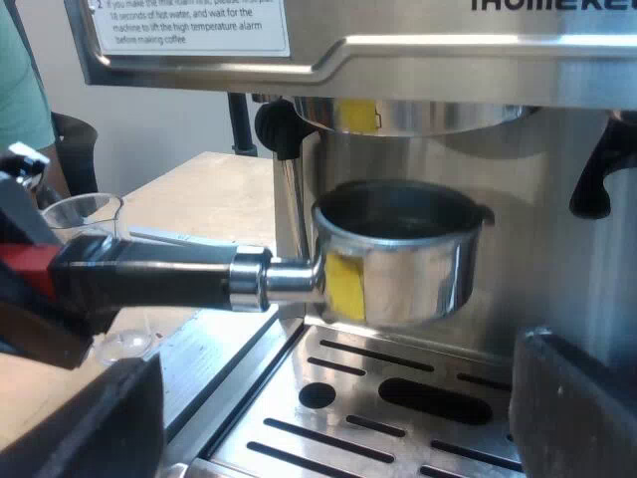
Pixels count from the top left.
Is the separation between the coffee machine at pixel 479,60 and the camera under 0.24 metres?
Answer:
Yes
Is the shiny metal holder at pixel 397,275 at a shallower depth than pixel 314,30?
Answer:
No
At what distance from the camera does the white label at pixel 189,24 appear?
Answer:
Roughly 0.180 metres.
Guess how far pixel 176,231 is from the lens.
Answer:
It's 0.619 metres away.
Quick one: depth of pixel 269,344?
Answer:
Looks like 0.353 metres.
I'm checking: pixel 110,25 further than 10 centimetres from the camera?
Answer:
Yes
